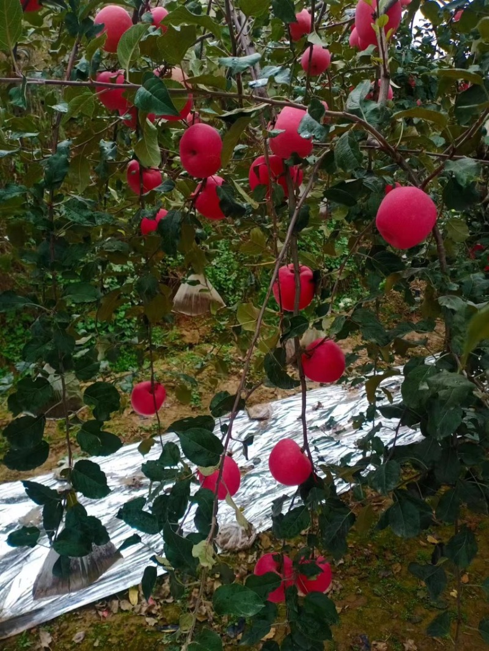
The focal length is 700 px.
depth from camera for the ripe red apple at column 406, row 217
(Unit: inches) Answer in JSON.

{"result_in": 42.4}

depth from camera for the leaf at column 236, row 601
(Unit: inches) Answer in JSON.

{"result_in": 33.1}

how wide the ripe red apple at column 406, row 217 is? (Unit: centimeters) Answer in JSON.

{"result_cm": 9.0}

